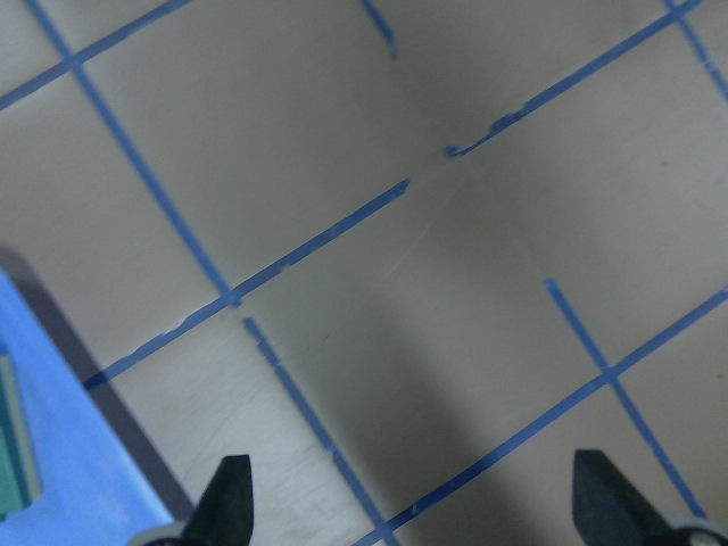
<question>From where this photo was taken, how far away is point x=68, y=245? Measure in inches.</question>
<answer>about 17.3 inches</answer>
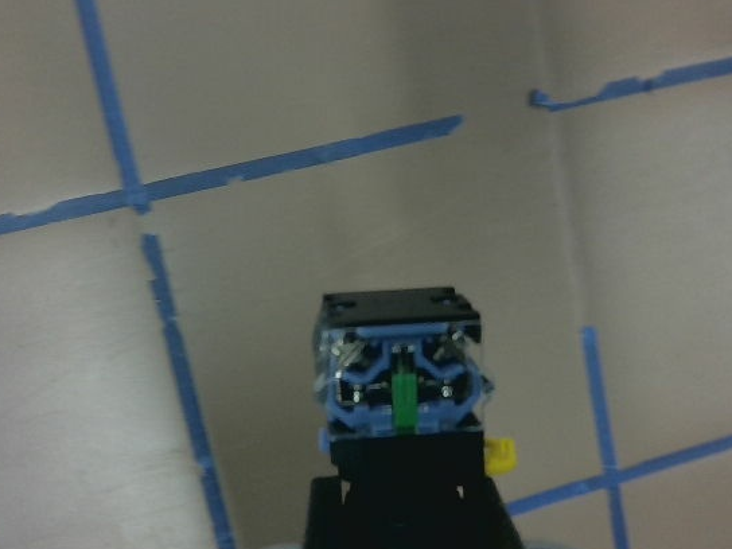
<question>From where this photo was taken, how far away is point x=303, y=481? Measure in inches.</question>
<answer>about 14.4 inches</answer>
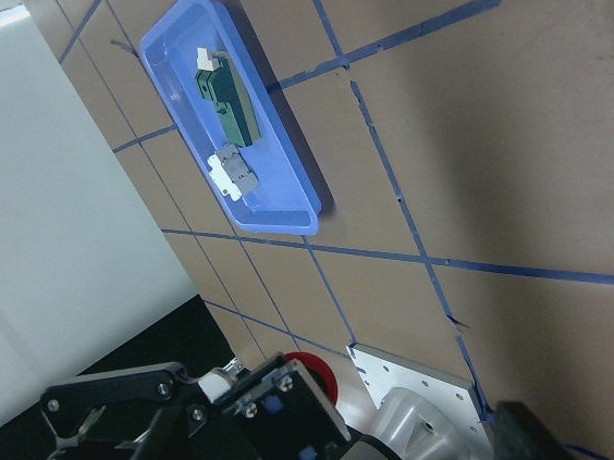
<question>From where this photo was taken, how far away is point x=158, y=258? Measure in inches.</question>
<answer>about 78.4 inches</answer>
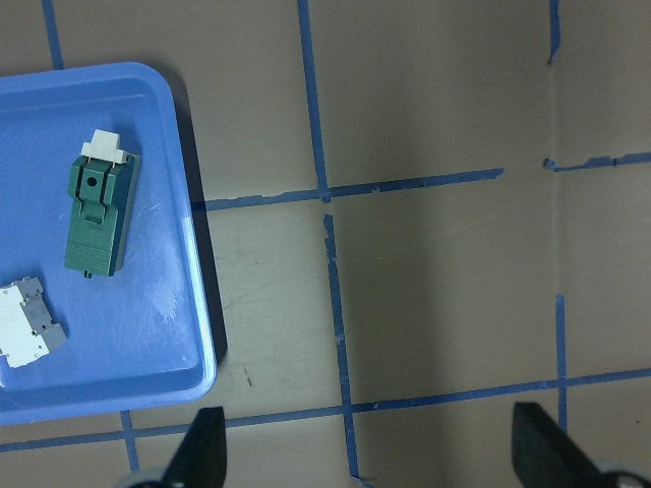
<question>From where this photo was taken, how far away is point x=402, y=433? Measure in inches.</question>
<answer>about 20.9 inches</answer>
